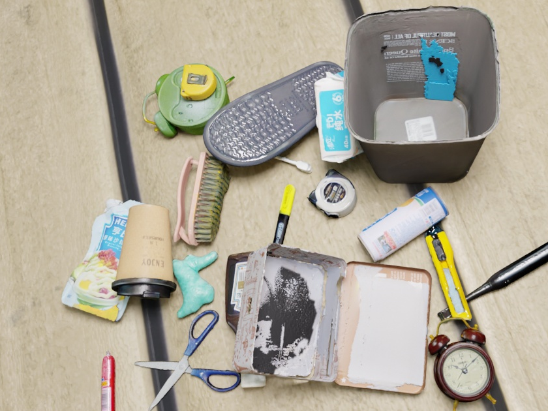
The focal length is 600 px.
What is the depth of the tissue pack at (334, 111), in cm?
91.8
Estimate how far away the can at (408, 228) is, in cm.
89.5
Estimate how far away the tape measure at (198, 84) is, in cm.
97.1
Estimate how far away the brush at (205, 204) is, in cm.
94.8
